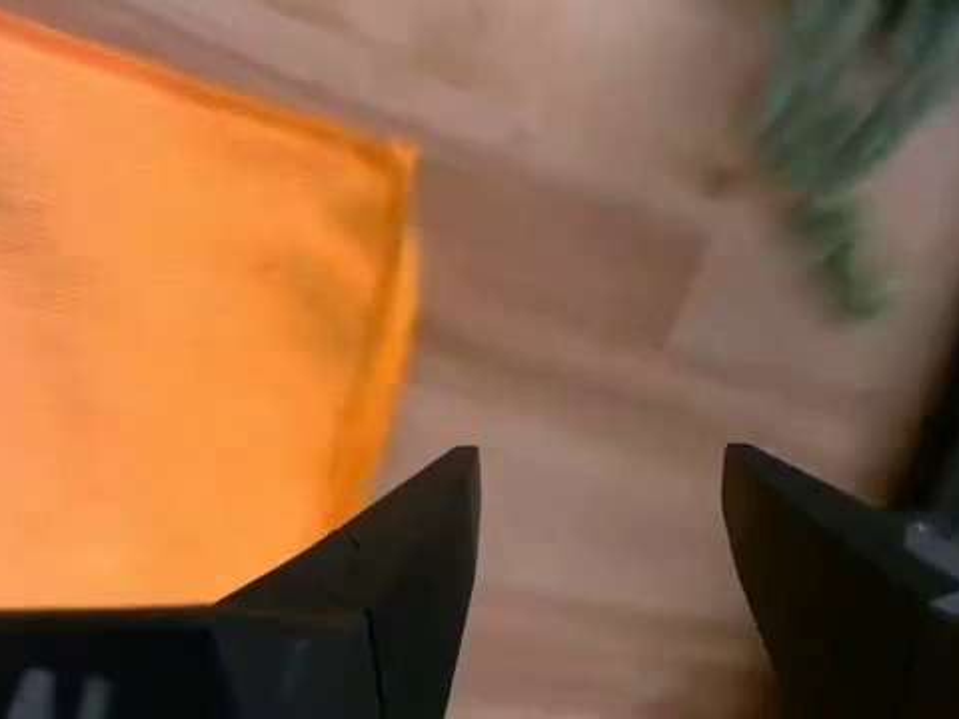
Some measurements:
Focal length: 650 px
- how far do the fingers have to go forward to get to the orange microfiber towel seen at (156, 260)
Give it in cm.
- 6.7 cm more.
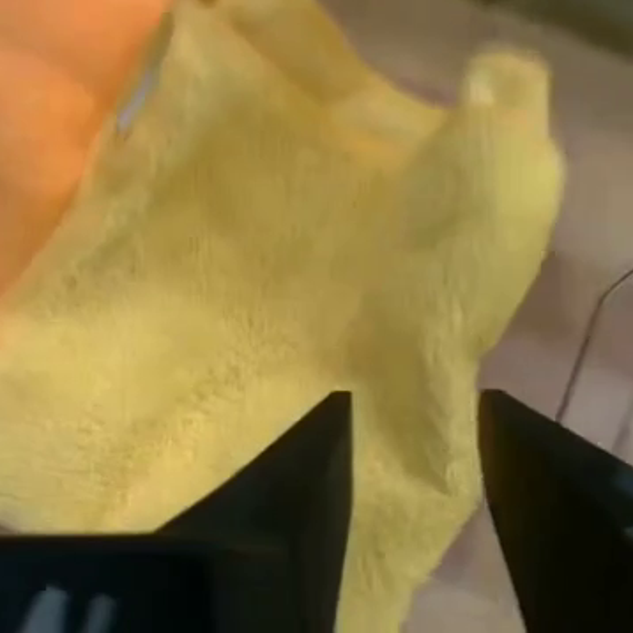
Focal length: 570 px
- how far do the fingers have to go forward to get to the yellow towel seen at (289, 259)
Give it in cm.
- 8.2 cm more.
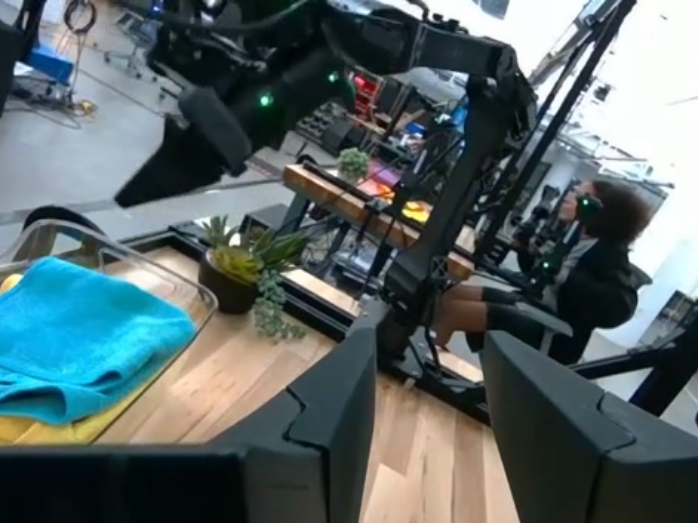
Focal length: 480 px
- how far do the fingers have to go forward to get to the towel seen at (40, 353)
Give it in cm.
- 19.5 cm more.
